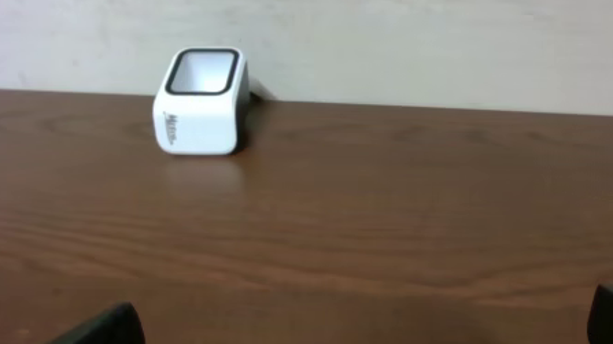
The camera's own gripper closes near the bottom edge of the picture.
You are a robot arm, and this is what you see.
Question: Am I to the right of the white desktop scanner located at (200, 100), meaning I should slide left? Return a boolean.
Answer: True

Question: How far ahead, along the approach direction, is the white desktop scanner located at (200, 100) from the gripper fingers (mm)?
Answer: The white desktop scanner located at (200, 100): 381 mm.

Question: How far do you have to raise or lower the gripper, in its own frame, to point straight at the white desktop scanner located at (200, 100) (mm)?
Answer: Shift 54 mm down.

